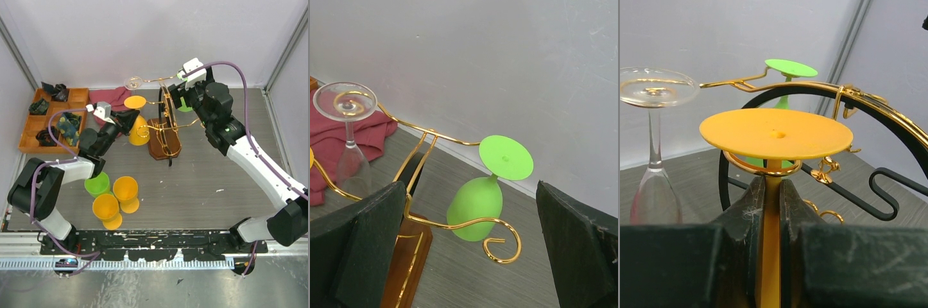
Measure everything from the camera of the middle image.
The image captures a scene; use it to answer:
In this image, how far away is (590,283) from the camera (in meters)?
0.080

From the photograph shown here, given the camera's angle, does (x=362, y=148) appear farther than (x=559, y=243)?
Yes

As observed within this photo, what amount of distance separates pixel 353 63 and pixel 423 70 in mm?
188

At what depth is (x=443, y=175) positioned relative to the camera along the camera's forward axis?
23.37 inches

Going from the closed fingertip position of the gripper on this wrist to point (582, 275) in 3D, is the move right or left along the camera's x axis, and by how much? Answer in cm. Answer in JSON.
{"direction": "right", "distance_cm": 3.8}

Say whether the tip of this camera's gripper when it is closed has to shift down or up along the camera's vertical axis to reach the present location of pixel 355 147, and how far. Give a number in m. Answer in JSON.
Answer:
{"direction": "up", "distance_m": 0.028}

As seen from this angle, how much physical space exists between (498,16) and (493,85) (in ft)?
0.415

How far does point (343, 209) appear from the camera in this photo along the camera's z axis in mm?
102

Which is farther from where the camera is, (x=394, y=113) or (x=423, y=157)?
(x=394, y=113)

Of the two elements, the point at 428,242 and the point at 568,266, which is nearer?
the point at 568,266

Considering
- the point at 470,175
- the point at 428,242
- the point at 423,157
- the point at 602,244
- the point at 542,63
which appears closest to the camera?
the point at 602,244

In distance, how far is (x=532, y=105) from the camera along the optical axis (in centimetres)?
49.8

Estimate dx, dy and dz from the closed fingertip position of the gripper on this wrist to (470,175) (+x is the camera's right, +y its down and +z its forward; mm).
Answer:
(13, 33, 468)

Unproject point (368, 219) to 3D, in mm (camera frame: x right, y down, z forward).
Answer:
(-38, 26, 101)

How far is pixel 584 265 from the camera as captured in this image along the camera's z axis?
0.084 m

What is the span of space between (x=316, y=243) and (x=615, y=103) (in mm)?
490

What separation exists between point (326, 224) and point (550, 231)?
0.316ft

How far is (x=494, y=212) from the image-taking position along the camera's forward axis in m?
0.369

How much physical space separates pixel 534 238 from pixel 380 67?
52.1cm

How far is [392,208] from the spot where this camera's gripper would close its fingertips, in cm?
4.5

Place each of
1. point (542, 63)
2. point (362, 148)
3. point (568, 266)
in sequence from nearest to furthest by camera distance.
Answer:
point (568, 266) < point (542, 63) < point (362, 148)

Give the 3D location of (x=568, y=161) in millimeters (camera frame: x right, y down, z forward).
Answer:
(233, 16, 550)

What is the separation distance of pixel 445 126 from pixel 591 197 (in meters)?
0.394

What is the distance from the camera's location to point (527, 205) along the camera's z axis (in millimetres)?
610

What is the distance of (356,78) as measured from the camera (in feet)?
2.071

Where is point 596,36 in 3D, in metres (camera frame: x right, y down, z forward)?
(0.206, -0.182, 0.380)

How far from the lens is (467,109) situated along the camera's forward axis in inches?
22.28
